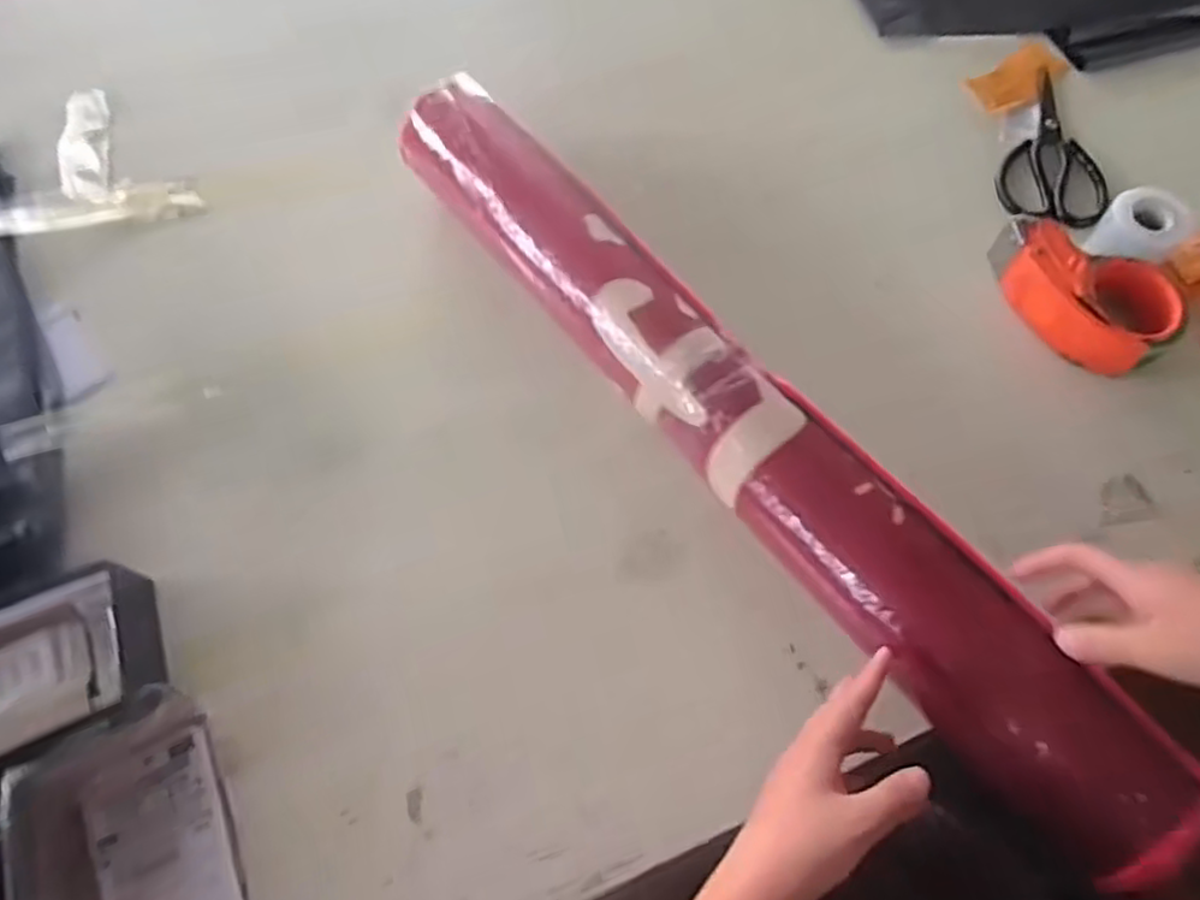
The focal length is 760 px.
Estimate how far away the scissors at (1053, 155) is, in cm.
79.3
